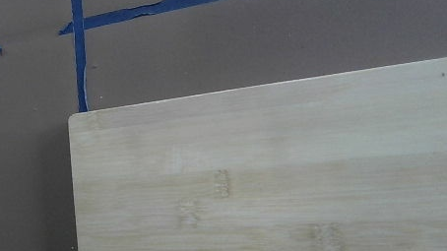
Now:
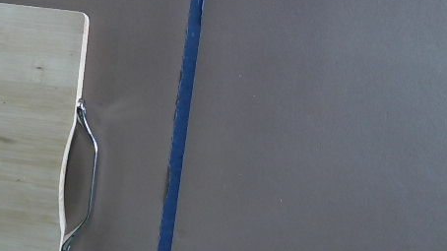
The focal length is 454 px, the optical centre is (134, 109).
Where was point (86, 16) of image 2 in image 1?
out of view
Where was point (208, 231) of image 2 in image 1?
out of view
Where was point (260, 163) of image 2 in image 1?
out of view
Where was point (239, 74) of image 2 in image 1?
out of view
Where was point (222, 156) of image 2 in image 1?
out of view
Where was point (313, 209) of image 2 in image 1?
out of view
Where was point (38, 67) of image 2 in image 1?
out of view
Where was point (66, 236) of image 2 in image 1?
out of view
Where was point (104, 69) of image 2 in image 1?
out of view
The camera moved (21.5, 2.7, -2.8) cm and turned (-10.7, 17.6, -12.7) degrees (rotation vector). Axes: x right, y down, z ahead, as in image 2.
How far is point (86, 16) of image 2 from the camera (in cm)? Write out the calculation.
Match in image 1: out of view, so can't triangulate
Depth by eye ≈ 33.0 cm
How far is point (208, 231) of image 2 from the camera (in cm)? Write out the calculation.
Match in image 1: out of view, so can't triangulate
Depth by eye ≈ 34.3 cm
